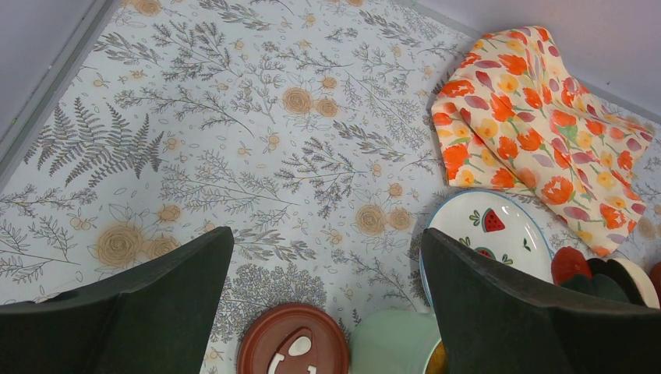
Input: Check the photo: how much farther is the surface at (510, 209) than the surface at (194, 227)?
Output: 4.3 in
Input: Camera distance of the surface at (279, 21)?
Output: 18.5 in
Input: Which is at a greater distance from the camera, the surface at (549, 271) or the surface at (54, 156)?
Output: the surface at (549, 271)
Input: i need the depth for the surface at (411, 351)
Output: 10.1 in
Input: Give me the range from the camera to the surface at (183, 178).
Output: 14.7 in
